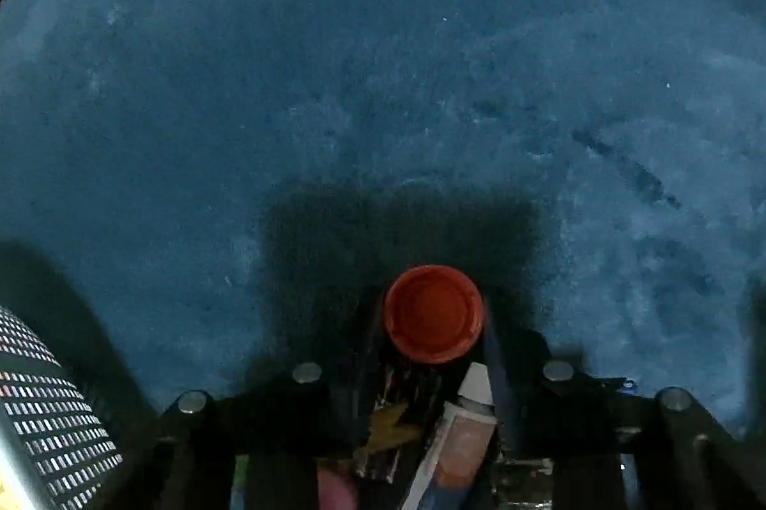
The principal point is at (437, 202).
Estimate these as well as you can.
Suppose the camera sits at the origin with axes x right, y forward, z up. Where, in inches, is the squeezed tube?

(0.0, 4.0, -3.3)

